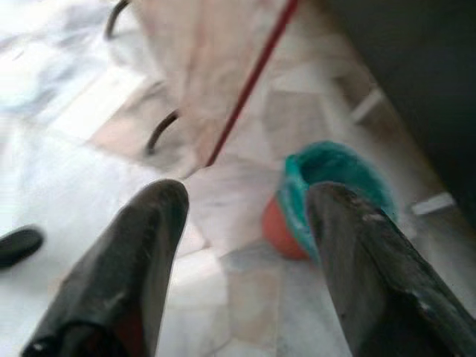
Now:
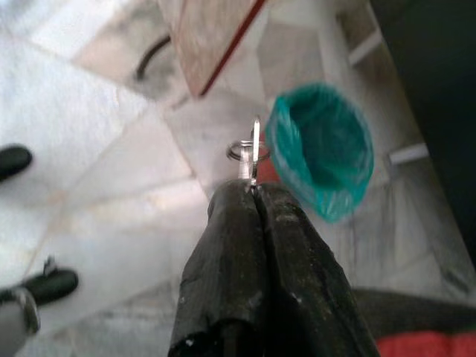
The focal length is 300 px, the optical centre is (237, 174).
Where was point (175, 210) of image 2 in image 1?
[189, 285]
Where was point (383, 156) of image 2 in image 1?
[404, 209]
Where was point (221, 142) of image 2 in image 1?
[233, 208]
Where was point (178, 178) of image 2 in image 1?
[192, 249]
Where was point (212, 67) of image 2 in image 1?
[217, 136]
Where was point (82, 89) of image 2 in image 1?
[95, 168]
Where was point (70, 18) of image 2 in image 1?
[86, 106]
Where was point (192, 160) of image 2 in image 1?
[205, 229]
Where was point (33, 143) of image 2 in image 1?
[46, 224]
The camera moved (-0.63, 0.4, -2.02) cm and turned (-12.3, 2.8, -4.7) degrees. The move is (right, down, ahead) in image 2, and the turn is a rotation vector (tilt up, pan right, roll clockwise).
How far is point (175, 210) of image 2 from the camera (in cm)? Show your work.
In image 1: (189, 285)
Lens distortion: small
Without the rotation = (189, 285) rotated by (12.3, -2.8, 4.7) degrees = (171, 212)
Parallax in x = 171 - 175 = -4 px, too small to triangulate
Depth by eye ≈ 81.8 cm
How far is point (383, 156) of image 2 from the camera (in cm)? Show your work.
In image 1: (404, 209)
Lens distortion: small
Without the rotation = (404, 209) rotated by (12.3, -2.8, 4.7) degrees = (384, 157)
Parallax in x = 384 - 383 = 1 px, too small to triangulate
Depth by eye ≈ 108.4 cm
